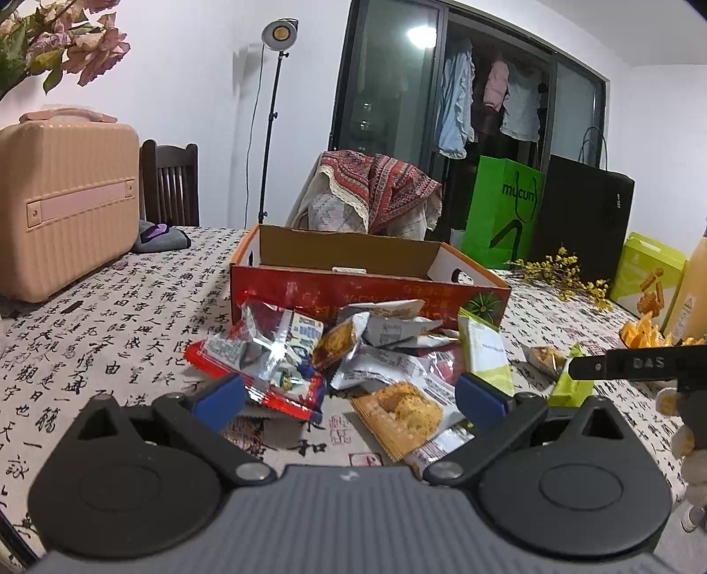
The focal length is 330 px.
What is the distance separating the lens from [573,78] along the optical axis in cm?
192.3

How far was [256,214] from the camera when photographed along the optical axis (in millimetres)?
1838

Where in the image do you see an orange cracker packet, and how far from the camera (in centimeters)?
(407, 411), 22.2 centimeters

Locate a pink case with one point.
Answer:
[66, 199]

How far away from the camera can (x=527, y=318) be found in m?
0.487

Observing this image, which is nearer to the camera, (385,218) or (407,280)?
(407,280)

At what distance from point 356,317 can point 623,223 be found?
790mm

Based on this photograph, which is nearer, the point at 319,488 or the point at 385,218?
the point at 319,488

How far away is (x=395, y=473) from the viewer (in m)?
0.060

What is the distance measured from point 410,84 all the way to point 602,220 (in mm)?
1781

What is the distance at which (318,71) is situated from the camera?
1.676m

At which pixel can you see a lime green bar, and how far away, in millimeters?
(570, 389), 237 millimeters

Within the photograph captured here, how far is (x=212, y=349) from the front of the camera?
0.205 meters

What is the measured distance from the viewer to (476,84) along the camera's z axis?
2396 mm

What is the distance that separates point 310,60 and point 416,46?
30.46 inches

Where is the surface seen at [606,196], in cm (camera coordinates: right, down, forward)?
(64.2, -24.7, 62.3)

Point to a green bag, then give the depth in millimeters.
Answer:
[504, 212], 706 millimeters

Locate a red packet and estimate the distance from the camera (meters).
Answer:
[261, 362], 0.208 meters

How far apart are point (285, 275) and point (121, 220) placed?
363 mm

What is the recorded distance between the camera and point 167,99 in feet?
2.677

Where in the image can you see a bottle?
(694, 287)

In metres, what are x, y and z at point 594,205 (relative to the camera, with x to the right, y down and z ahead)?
(0.613, -0.222, 0.645)

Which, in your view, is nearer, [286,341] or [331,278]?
[286,341]
